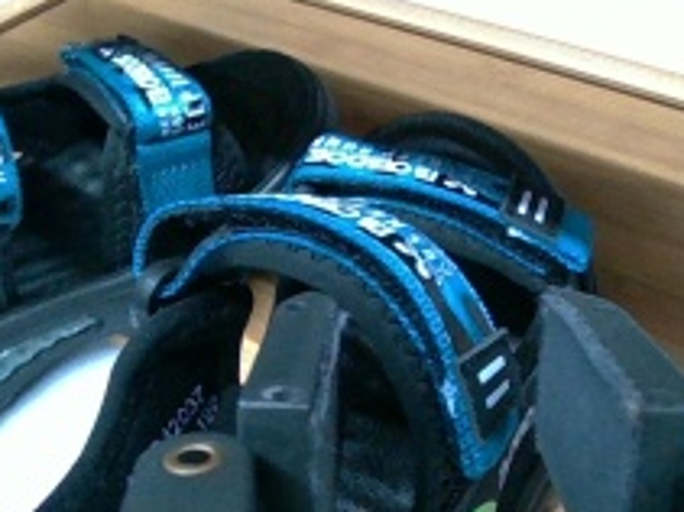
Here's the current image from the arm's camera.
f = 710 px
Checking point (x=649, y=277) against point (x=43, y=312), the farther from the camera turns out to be point (x=649, y=277).
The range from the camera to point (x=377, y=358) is 4.1 inches.
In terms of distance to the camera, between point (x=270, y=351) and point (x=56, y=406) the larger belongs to point (x=56, y=406).
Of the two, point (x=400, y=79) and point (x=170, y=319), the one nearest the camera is point (x=170, y=319).
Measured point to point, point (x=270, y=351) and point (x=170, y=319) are 1.9 inches apart.
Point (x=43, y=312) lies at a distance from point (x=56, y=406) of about 1.4 inches.
